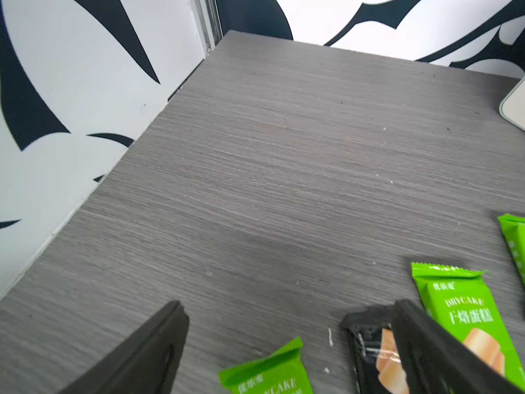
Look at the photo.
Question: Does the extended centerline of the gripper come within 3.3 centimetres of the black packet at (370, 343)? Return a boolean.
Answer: false

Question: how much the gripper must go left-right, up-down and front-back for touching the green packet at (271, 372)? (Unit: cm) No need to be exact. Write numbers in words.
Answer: one centimetre left, seven centimetres down, two centimetres forward

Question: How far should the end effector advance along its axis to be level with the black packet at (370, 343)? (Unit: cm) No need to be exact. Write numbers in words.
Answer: two centimetres

